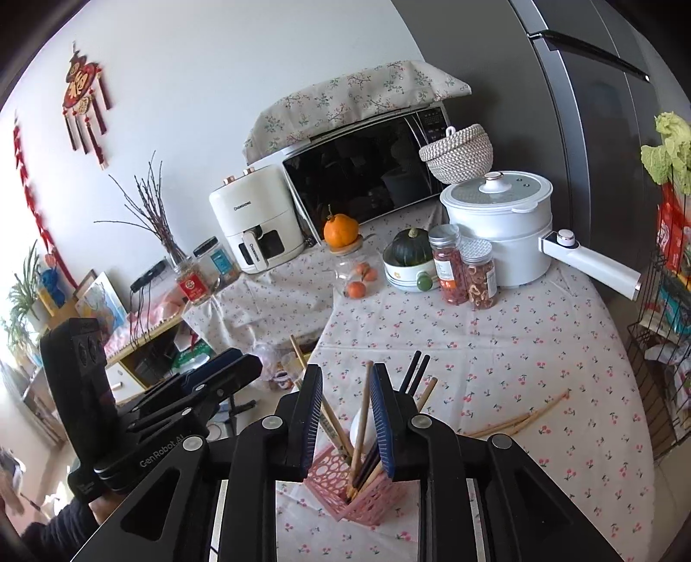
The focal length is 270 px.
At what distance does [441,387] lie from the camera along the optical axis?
0.369 m

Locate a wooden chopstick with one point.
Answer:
[361, 423]

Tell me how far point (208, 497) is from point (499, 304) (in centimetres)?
50.6

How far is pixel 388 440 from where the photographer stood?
7.2 centimetres

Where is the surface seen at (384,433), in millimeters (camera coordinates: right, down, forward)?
(12, 41, 76)

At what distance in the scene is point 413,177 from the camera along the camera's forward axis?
0.637 metres

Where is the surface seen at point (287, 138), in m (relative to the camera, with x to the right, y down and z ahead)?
(-0.135, -0.373, 0.506)

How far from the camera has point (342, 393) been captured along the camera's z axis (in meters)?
0.436

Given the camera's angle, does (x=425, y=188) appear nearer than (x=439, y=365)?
No

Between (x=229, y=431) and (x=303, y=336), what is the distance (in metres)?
0.436

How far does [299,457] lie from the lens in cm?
6.9

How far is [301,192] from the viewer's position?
2.019ft

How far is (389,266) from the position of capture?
1.817 feet

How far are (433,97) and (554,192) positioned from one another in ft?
1.280

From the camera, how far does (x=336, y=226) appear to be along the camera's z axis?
0.558 m

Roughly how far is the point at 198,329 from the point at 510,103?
117.9cm

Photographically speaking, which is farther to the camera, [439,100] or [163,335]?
[163,335]

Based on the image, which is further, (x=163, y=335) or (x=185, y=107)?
(x=163, y=335)
